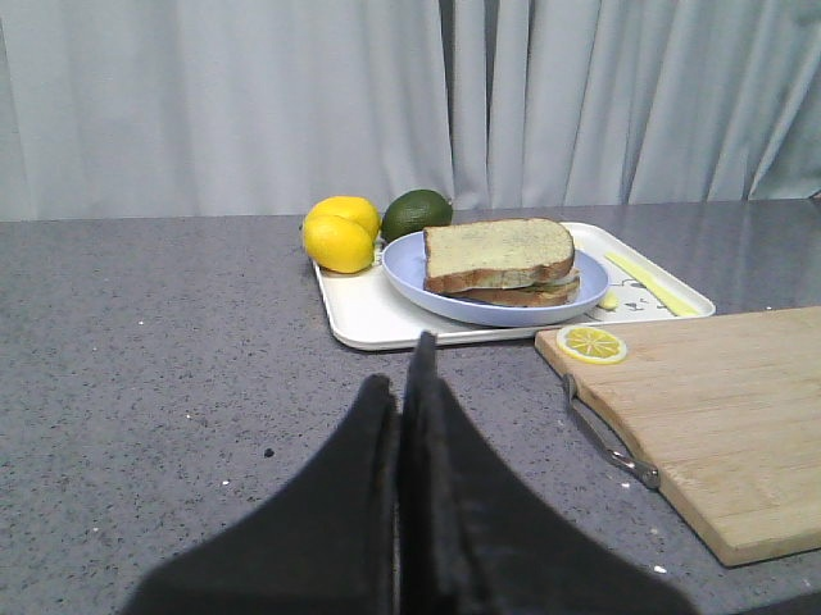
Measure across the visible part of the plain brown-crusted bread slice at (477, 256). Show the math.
True size ≈ 13.6 cm
Opposite edges: (426, 260), (572, 249)
Size in pixels = √((572 - 426)² + (260 - 249)²) = 146 px
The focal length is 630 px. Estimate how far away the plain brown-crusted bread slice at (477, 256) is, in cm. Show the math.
Distance from the camera = focal length × true size / size in pixels = 630 × 13.6 / 146 = 58.7 cm
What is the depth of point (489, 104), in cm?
83.8
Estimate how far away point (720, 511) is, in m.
0.36
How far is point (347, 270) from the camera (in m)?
0.65
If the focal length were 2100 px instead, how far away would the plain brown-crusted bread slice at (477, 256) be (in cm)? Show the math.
Distance from the camera = focal length × true size / size in pixels = 2100 × 13.6 / 146 = 195.6 cm
